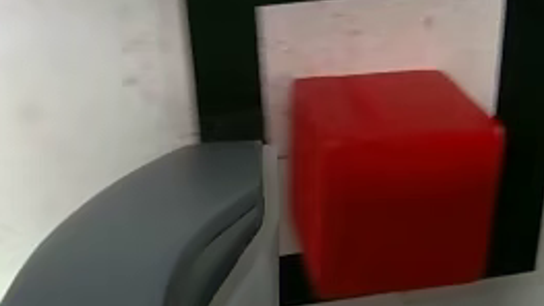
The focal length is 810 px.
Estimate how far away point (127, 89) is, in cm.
19.7
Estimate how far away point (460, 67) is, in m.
0.207
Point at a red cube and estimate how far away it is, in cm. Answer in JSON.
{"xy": [394, 154], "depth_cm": 16.9}
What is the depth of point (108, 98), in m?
0.197
